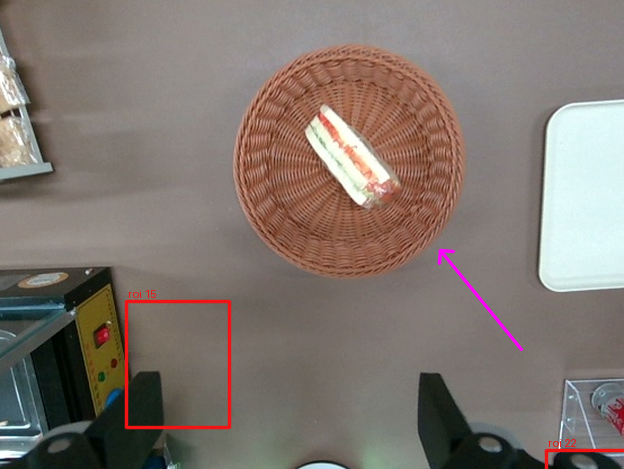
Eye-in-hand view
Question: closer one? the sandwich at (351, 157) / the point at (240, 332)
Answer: The sandwich at (351, 157).

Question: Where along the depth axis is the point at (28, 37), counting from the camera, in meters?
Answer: 0.588 metres.

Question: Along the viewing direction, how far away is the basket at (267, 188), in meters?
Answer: 0.600 metres.

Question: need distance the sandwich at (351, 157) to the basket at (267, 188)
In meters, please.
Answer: 0.149 metres.

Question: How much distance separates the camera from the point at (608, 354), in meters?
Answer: 0.652 metres.

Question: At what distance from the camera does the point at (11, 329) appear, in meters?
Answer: 0.528 metres.

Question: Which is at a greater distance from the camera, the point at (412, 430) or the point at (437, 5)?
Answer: The point at (412, 430).

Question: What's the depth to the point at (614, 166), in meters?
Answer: 0.582 metres.

